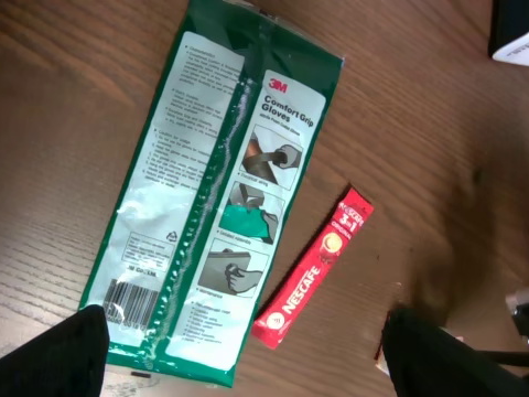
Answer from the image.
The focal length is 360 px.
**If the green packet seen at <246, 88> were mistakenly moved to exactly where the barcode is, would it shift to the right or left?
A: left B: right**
A

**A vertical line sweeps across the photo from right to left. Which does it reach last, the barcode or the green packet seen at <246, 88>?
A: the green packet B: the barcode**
B

